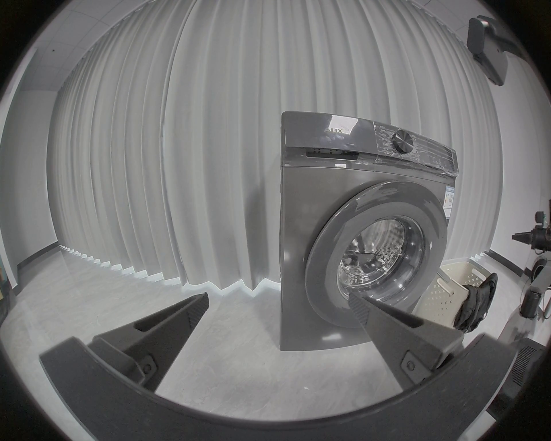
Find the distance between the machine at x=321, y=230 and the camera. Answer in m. About 0.353 m from the camera.
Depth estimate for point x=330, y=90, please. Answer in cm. 63.6 cm from the camera.
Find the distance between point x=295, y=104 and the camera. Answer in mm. It's about 680 mm away.
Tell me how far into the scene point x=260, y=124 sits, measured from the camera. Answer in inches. It's roughly 28.2 in from the lens.
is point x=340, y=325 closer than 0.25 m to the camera No.
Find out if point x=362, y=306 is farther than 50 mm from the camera Yes.
